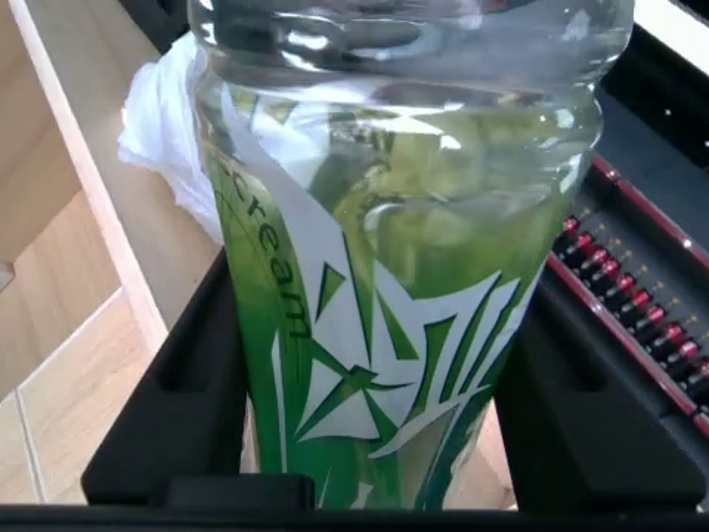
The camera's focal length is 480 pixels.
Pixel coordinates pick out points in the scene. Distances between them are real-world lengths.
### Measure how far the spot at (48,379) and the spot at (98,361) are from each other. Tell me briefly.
Estimated: 5.8 centimeters.

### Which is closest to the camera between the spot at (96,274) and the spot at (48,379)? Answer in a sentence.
The spot at (48,379) sits closer.

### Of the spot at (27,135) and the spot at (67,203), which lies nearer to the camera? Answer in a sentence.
The spot at (27,135) is closest.

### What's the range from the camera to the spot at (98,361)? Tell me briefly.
About 28.9 centimeters from the camera.

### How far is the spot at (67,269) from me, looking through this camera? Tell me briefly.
Close to 120.5 centimeters.

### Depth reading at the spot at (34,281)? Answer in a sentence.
The spot at (34,281) sits about 123.3 centimeters away.

